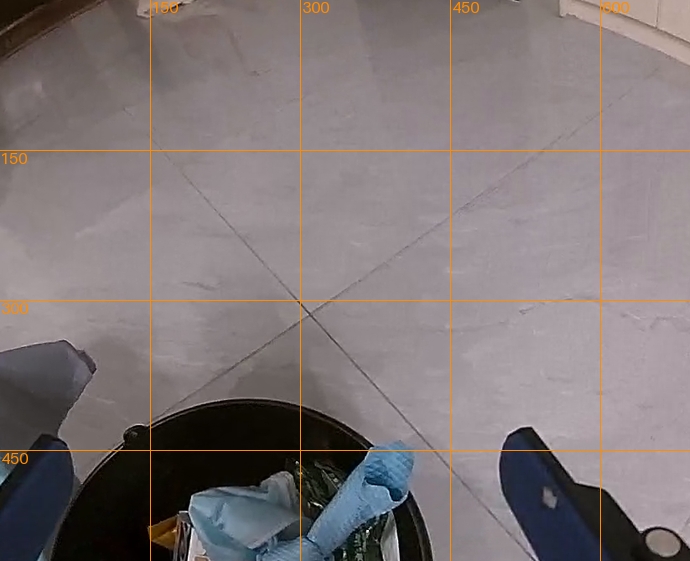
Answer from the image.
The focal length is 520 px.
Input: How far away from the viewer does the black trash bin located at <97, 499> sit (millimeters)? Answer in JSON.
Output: {"estimate_mm": 282}
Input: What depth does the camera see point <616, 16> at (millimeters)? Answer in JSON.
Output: {"estimate_mm": 1176}
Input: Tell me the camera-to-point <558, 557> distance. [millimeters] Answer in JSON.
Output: {"estimate_mm": 86}
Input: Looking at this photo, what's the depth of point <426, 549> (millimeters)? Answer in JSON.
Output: {"estimate_mm": 237}
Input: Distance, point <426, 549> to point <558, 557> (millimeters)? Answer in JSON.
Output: {"estimate_mm": 172}
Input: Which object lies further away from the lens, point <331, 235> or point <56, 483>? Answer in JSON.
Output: {"estimate": "point <331, 235>"}
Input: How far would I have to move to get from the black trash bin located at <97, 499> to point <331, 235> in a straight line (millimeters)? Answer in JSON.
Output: {"estimate_mm": 667}
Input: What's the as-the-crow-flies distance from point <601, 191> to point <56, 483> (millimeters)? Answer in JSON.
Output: {"estimate_mm": 948}
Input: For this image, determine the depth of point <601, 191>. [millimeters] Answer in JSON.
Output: {"estimate_mm": 851}
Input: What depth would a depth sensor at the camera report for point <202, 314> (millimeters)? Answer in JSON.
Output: {"estimate_mm": 834}
